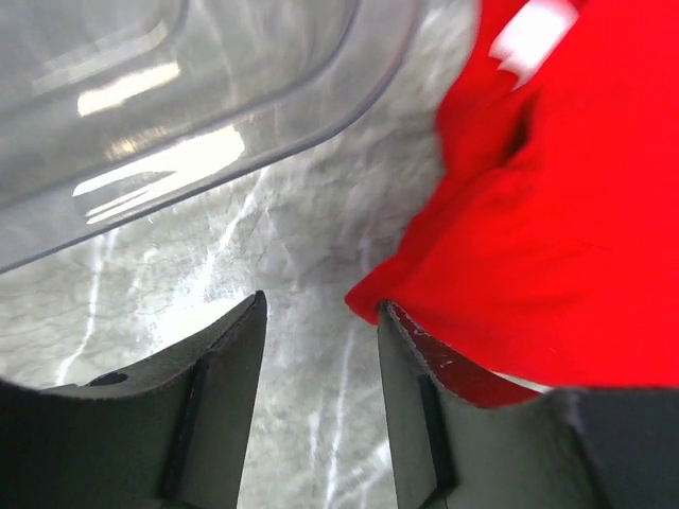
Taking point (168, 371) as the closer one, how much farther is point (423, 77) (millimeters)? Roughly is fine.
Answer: 100 mm
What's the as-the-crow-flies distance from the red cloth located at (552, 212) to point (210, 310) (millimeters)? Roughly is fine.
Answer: 163 mm
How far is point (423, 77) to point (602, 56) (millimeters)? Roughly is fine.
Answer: 73 mm
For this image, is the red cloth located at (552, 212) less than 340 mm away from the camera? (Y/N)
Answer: Y
